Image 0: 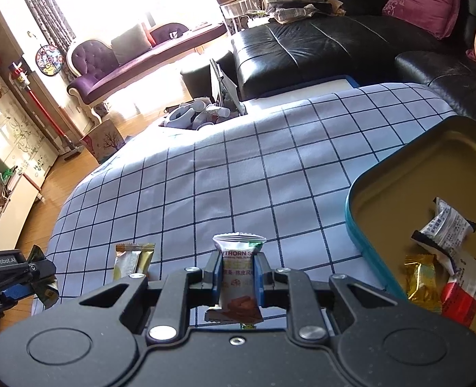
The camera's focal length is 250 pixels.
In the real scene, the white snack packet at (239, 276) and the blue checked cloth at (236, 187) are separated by 16.1 centimetres, point to point.
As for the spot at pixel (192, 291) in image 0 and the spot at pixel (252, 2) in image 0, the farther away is the spot at pixel (252, 2) in image 0.
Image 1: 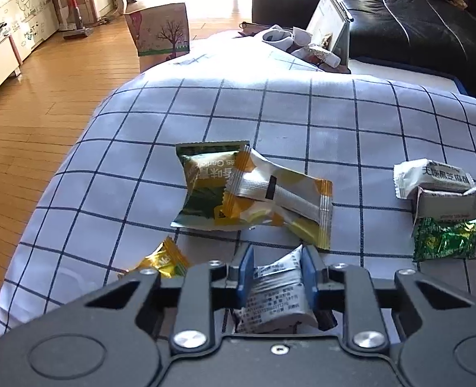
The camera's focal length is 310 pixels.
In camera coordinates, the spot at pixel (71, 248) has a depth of 19.6 centimetres.
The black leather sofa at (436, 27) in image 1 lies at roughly 89.7 centimetres from the camera.
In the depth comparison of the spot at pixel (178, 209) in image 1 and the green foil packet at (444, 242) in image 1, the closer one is the green foil packet at (444, 242) in image 1.
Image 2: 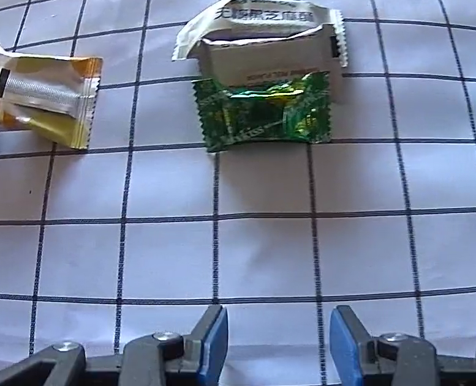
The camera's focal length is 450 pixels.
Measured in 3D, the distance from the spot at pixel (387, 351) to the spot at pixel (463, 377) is 1.8 centimetres.
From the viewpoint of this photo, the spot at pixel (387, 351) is 9.2 centimetres away.
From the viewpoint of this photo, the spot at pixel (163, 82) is 21.8 centimetres away.
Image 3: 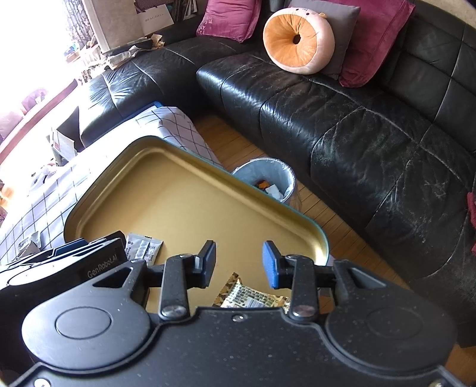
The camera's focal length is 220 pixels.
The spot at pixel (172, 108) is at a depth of 44.2 centimetres.
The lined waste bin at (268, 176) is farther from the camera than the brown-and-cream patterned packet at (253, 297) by 60.1 centimetres.
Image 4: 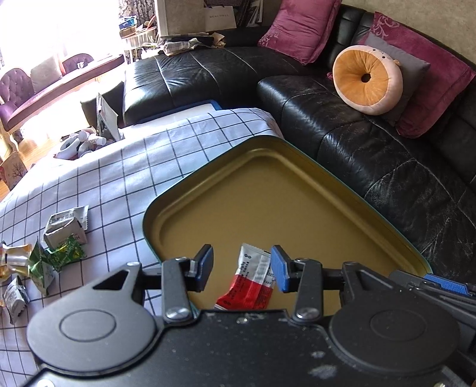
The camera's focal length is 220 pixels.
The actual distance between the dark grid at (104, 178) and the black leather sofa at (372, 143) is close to 81.6 centimetres.
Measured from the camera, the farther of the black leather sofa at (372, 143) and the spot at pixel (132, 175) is the black leather sofa at (372, 143).
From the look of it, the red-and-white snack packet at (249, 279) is 19.9 centimetres from the camera.
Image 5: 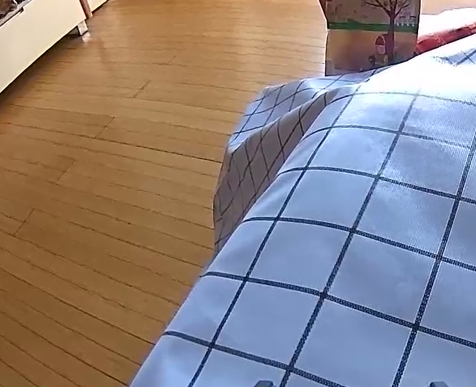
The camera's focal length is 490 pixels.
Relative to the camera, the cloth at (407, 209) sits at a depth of 22.2 centimetres.
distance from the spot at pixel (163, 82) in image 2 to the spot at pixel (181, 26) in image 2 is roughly 3.5 centimetres
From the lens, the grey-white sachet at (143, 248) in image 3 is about 23.9 centimetres away.
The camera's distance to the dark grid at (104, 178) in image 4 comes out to 27.7 centimetres.
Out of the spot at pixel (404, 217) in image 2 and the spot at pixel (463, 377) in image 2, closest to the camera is the spot at pixel (463, 377) in image 2.
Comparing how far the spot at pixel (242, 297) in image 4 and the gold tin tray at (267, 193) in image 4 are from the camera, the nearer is the spot at pixel (242, 297) in image 4.
